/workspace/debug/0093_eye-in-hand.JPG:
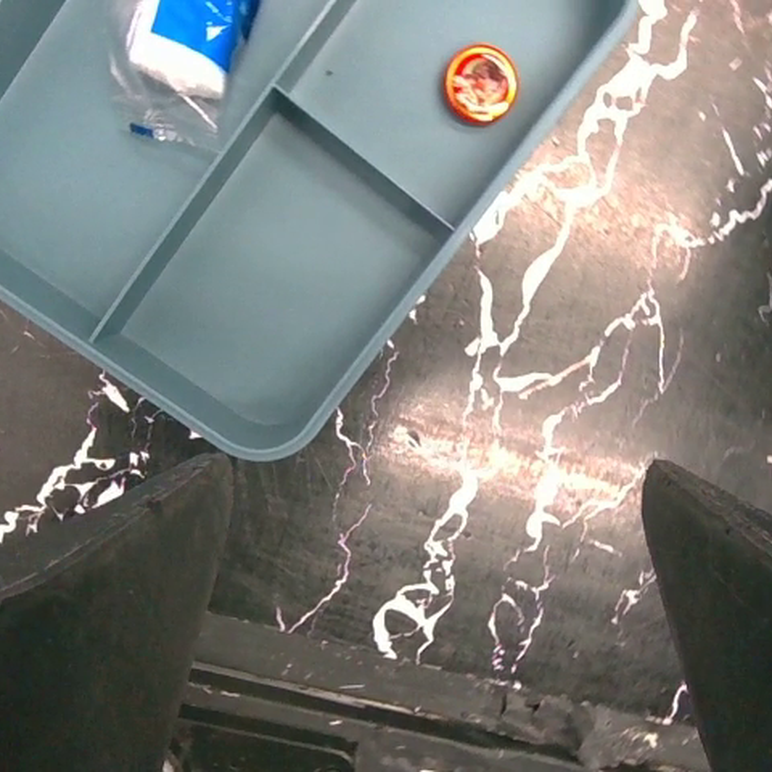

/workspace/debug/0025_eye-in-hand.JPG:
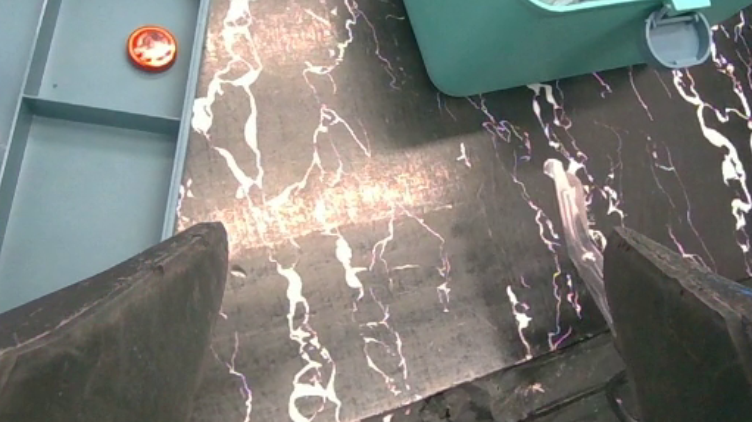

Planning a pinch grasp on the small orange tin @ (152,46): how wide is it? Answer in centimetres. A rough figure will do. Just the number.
3
